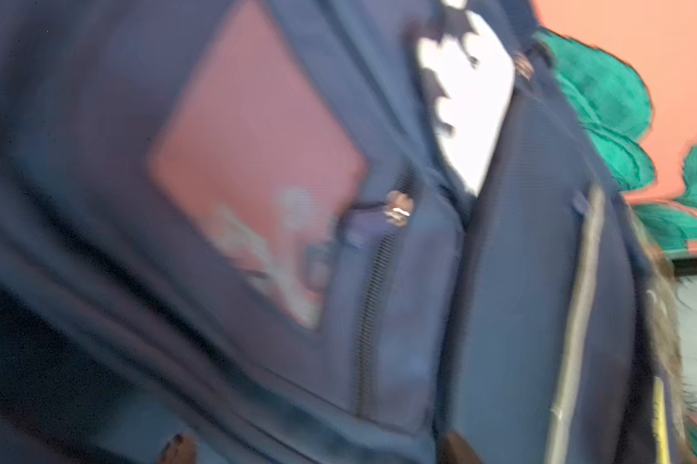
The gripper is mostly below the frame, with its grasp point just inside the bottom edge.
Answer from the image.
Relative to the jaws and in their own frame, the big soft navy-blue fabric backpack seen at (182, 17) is 0.04 m to the left, 0.08 m up and 0.08 m forward.
